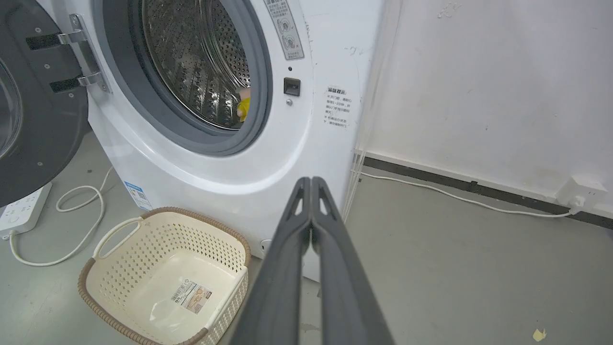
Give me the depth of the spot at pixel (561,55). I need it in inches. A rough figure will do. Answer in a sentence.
The spot at pixel (561,55) sits about 21 inches away.
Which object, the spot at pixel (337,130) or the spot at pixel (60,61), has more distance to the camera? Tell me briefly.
Probably the spot at pixel (60,61).
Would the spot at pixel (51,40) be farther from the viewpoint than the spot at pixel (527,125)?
Nope
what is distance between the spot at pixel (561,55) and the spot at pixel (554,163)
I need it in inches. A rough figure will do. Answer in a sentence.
They're about 13 inches apart.
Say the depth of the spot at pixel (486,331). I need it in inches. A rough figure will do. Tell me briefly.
Depth: 20 inches.
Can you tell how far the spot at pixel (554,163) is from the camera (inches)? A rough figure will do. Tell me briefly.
Close to 27 inches.
